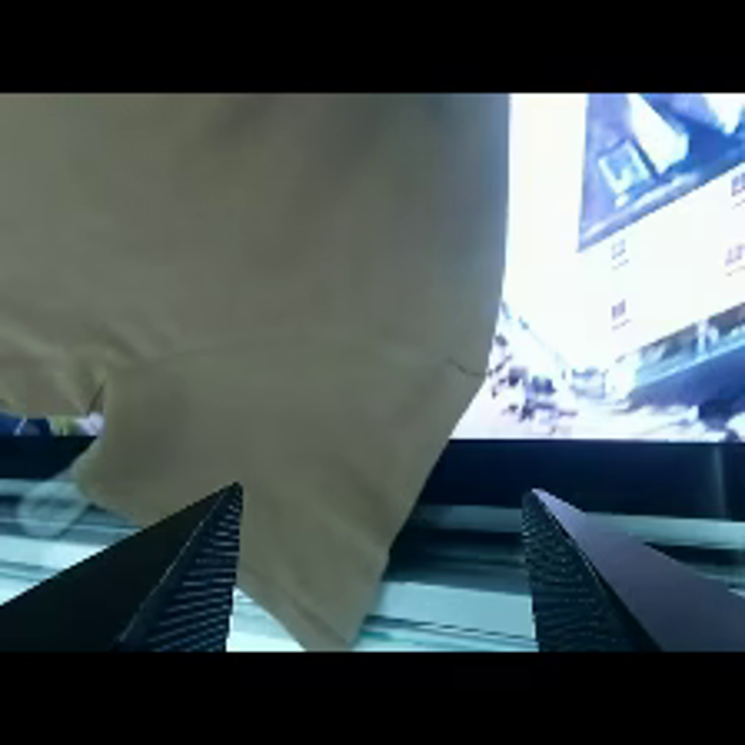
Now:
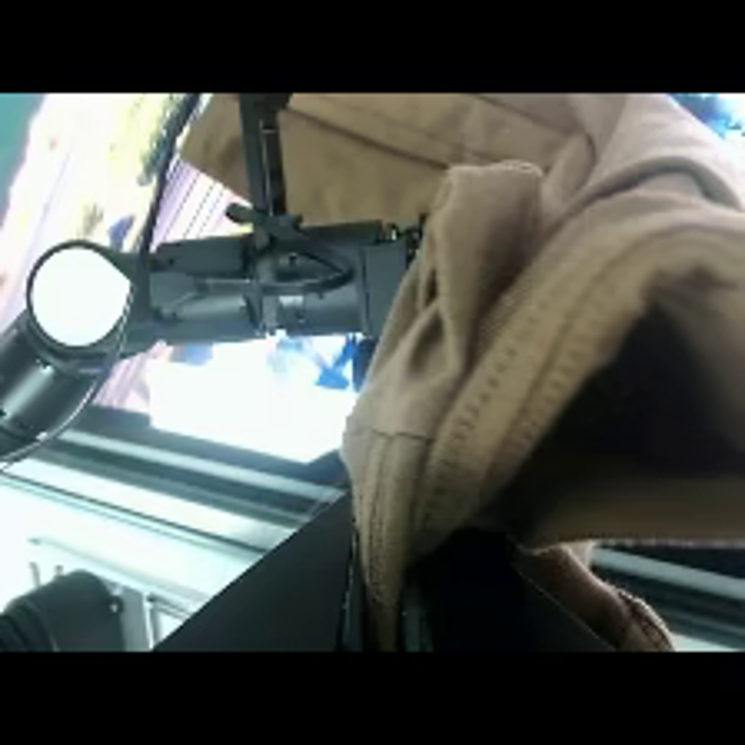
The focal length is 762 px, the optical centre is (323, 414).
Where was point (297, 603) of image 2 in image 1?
on the gripper
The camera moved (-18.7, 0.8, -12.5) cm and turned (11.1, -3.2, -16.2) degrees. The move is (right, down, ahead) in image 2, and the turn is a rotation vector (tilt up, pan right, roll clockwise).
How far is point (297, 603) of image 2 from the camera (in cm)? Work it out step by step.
Same point in image 1: it moves with the camera, so can't triangulate
Depth ≈ 11.5 cm
